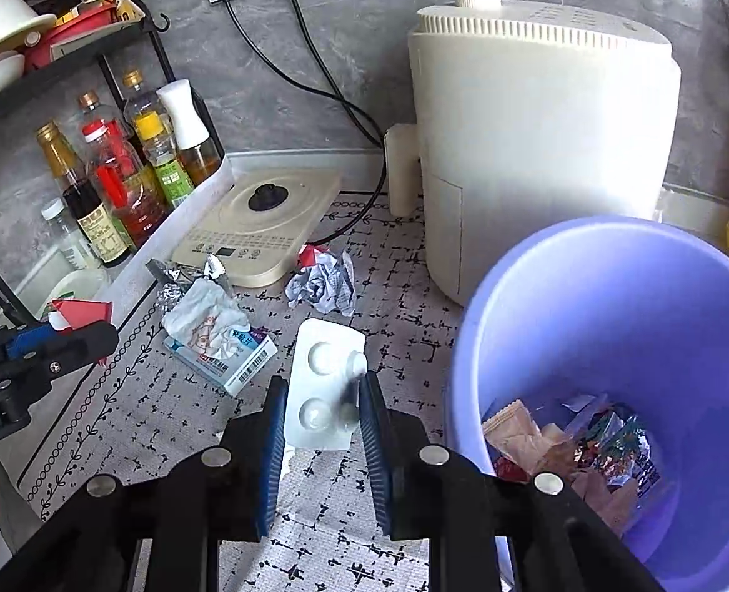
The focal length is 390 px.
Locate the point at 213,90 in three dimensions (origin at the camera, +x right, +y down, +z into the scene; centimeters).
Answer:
(-22.2, -31.5, 49.1)

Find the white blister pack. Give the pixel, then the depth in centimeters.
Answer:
(327, 389), 12.7 centimeters

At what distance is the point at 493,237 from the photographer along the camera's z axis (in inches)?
10.60

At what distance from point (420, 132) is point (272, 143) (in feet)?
1.14

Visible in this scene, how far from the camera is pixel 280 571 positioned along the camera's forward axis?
217 mm

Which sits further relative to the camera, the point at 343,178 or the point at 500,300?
the point at 343,178

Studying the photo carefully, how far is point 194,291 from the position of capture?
37.2 cm

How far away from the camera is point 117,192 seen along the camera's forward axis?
0.42 m

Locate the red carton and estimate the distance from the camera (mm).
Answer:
[80,309], 154 mm

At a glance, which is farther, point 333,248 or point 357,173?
point 357,173

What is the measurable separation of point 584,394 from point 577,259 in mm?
140

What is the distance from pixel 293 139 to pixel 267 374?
1.174 ft

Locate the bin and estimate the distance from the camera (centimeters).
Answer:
[633,258], 17.5 centimeters

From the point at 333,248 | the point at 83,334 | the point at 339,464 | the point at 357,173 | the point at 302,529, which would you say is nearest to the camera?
the point at 83,334

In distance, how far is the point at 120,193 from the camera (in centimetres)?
42.7

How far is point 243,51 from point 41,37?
28.2 cm

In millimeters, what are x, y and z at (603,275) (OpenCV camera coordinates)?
(135, -10, 185)

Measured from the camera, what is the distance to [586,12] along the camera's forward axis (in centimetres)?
21.8

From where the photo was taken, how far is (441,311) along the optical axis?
36.1cm

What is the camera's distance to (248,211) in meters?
0.48
